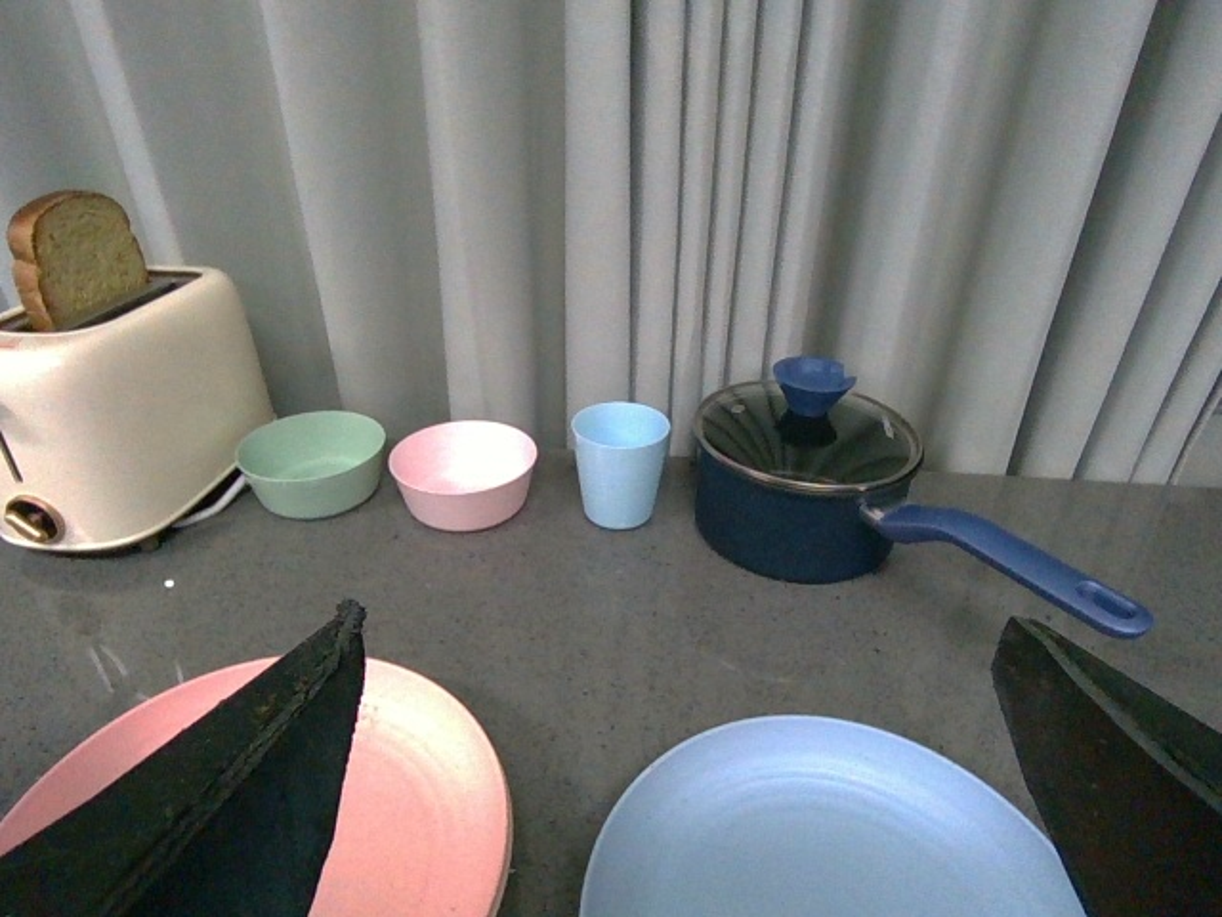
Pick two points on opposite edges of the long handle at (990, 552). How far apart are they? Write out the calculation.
True size ≈ 16.3 cm
Edge pixels: (889, 508), (1152, 622)
Size in pixels = √((1152 - 889)² + (622 - 508)²) = 287 px
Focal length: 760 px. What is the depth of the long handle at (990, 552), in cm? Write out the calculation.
Distance from the camera = focal length × true size / size in pixels = 760 × 16.3 / 287 = 43.2 cm
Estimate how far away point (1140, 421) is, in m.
0.635
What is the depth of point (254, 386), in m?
0.673
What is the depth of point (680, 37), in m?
0.513
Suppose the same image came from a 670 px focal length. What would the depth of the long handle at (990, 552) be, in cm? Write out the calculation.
Distance from the camera = focal length × true size / size in pixels = 670 × 16.3 / 287 = 38.1 cm
